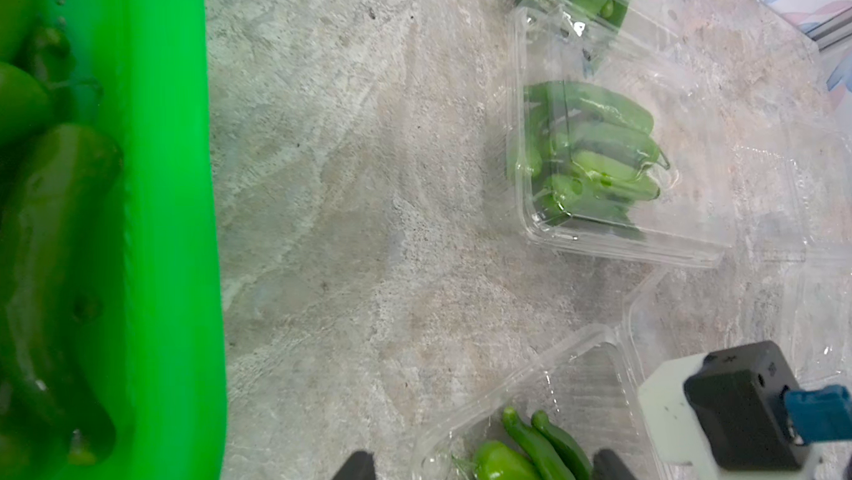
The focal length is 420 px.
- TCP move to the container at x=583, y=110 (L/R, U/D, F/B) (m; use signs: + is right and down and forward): [0.064, -0.030, 0.211]
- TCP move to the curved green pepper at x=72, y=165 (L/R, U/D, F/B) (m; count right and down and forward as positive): [-0.127, -0.046, 0.061]
